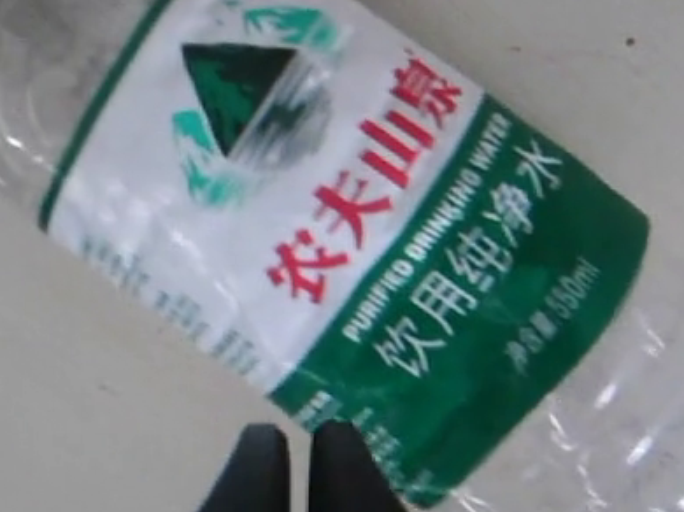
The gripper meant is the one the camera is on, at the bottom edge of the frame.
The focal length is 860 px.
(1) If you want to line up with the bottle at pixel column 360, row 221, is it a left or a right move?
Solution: right
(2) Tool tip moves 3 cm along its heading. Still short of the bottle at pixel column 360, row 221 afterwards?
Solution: yes
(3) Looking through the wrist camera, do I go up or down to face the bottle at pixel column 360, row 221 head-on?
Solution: up
